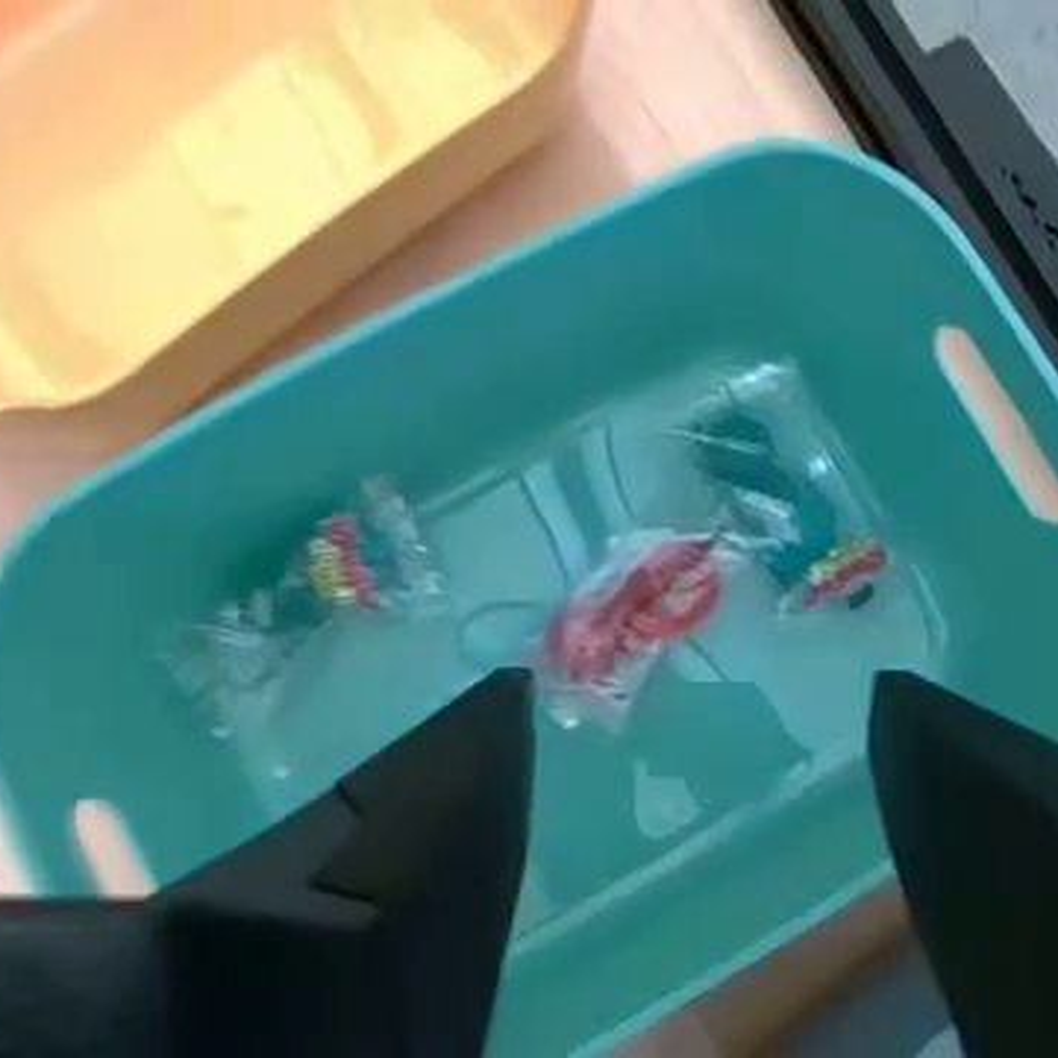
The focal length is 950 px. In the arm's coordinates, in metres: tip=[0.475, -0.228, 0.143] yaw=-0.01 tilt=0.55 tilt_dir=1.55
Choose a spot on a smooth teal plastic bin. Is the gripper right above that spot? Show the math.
Smooth teal plastic bin: pixel (1056, 636)
Spot straight below the gripper: (652, 708)
Offset right in the picture ≈ 0.084 m
Offset up in the picture ≈ 0.015 m
Picture right, in the arm's axes = (cos(yaw), sin(yaw)) = (cos(-0.01), sin(-0.01)) = (1.000, -0.010)
Picture up, in the arm's axes = (-sin(yaw), cos(yaw)) = (0.010, 1.000)
Move = offset right × picture right + offset up × picture up = 0.084 × (1.000, -0.010) + 0.015 × (0.010, 1.000) = (0.084, 0.014) m
Goal = tip + move = (0.475, -0.228) + (0.084, 0.014) = (0.559, -0.214) m
Length of the move = √(0.084² + 0.014²) = 0.085 m
Lined up (within 0.02 m)? 0.085 ≥ 0.02, so no
